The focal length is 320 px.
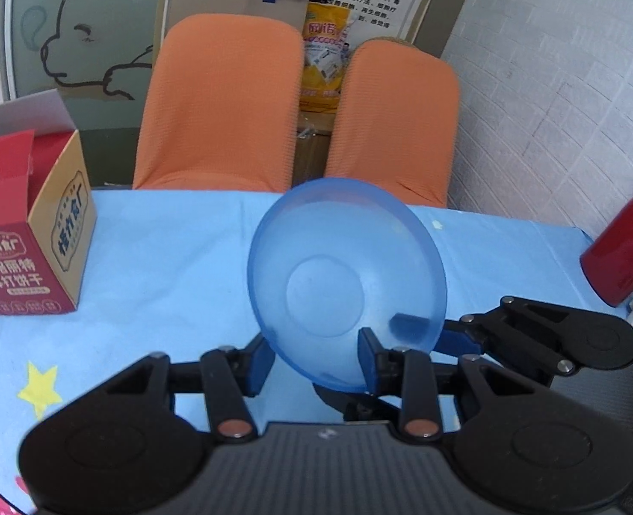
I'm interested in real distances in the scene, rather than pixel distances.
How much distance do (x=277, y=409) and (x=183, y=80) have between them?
0.678m

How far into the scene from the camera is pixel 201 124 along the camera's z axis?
25.52 inches

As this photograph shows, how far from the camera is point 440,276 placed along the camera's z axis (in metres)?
0.150

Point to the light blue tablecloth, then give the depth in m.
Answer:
[158, 256], 0.273 m

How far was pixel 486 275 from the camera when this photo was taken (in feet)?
1.187

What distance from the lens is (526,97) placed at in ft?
2.195

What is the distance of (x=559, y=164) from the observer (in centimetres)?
59.7

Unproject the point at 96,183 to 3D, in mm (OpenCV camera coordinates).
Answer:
(-1034, -342, 1198)

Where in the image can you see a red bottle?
[624, 251]

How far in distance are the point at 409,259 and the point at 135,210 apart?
11.30 inches

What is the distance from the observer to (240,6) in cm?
67.9

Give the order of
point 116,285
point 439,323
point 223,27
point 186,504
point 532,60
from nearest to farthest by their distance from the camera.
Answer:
point 186,504
point 439,323
point 116,285
point 223,27
point 532,60

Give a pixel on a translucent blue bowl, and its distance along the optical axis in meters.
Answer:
(341, 247), 0.158 meters

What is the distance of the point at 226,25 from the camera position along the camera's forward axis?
21.17 inches

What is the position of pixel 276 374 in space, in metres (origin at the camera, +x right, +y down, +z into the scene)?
(-0.031, 0.089, 0.231)

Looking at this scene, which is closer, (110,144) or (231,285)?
(231,285)

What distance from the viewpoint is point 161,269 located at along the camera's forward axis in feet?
0.869

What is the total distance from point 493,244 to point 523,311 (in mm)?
317

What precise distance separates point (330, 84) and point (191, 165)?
0.574 metres

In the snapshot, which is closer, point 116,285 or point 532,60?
point 116,285
